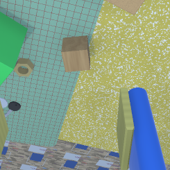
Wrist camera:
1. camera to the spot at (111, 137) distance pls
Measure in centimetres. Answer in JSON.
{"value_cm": 54.5}
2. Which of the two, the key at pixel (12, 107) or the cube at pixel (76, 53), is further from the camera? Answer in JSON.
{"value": "key"}
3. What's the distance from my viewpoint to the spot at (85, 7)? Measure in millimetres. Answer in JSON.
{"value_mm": 345}
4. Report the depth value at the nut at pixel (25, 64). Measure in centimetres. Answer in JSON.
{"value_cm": 39.6}
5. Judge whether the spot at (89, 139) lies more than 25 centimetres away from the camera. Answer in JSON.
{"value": true}
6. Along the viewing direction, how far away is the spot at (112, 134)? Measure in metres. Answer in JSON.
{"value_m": 0.538}
